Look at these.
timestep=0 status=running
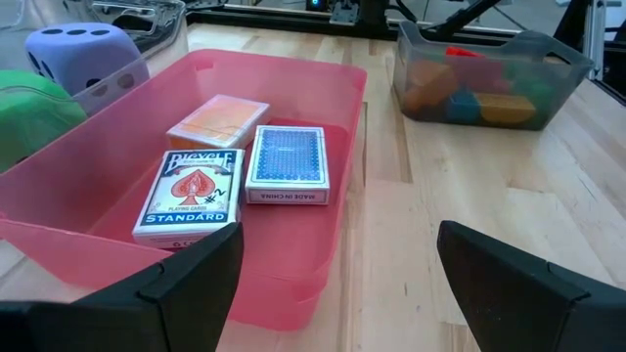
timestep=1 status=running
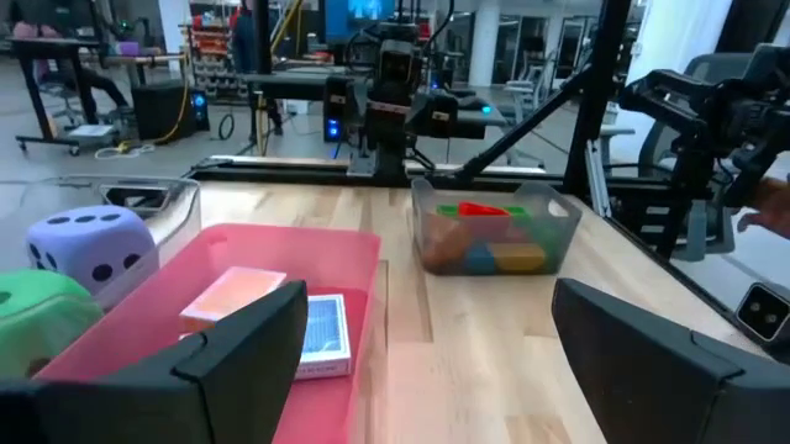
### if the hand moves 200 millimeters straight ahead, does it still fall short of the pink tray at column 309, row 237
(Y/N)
Y

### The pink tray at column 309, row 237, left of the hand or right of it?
left

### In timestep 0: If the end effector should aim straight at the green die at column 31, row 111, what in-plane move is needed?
left 189 millimeters; up 28 millimeters

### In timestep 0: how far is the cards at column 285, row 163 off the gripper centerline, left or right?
left 37 millimeters

